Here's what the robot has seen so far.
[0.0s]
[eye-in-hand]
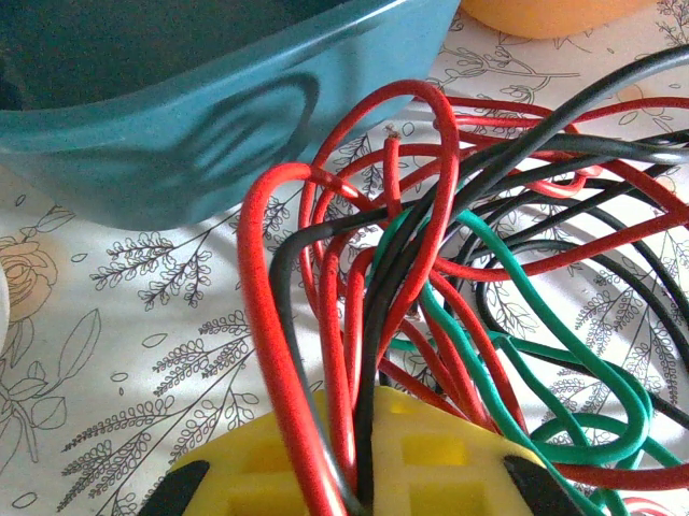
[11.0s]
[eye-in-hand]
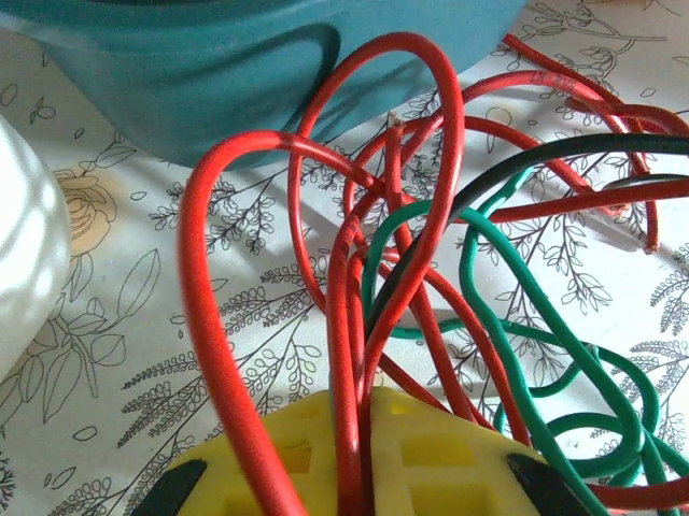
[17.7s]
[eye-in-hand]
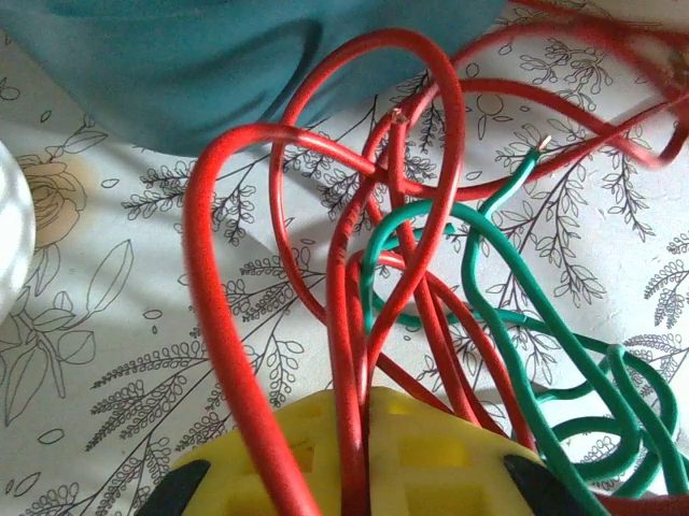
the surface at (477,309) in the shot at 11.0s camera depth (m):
0.093
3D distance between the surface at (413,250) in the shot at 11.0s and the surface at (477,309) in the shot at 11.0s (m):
0.026
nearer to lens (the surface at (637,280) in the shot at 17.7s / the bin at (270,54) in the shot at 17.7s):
bin at (270,54) in the shot at 17.7s
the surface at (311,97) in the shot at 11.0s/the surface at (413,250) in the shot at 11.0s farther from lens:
surface at (311,97) in the shot at 11.0s
